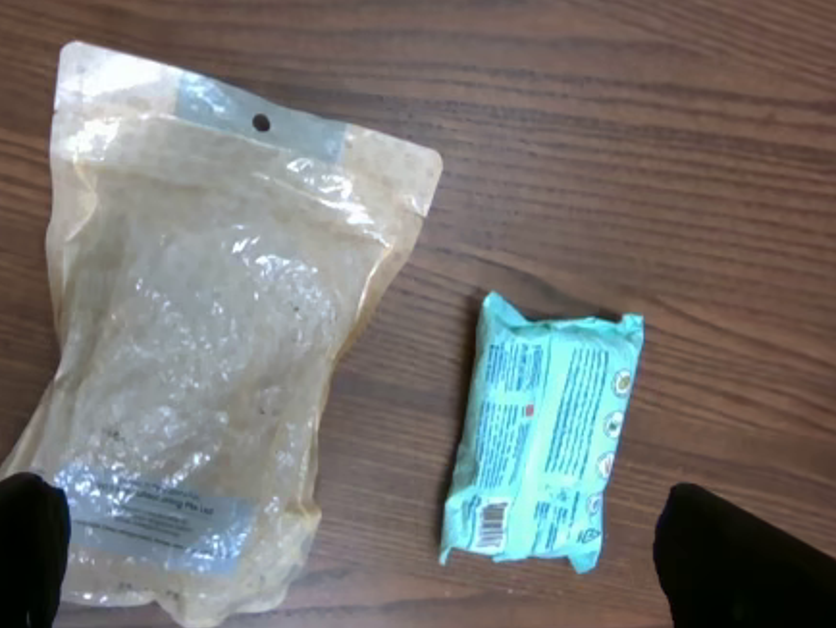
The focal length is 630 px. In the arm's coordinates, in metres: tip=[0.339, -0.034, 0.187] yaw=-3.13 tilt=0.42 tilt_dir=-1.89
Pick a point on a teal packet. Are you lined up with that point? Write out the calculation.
Teal packet: pixel (555, 365)
Where the gripper would land: (294, 351)
Gap right in the image ≈ 0.114 m
Gap up in the image ≈ -0.008 m
Image right, in the arm's axes = (cos(yaw), sin(yaw)) = (cos(-3.13), sin(-3.13)) = (-1.000, -0.012)
Image up, in the arm's axes = (-sin(yaw), cos(yaw)) = (0.012, -1.000)
Move = gap right × image right + gap up × image up = 0.114 × (-1.000, -0.012) + (-0.008) × (0.012, -1.000) = (-0.114, 0.007) m
New position = tip + move = (0.339, -0.034) + (-0.114, 0.007) = (0.225, -0.027) m
Distance to move = √((-0.114)² + 0.007²) = 0.114 m
Lined up (within 0.02 m)? 0.114 ≥ 0.02, so no
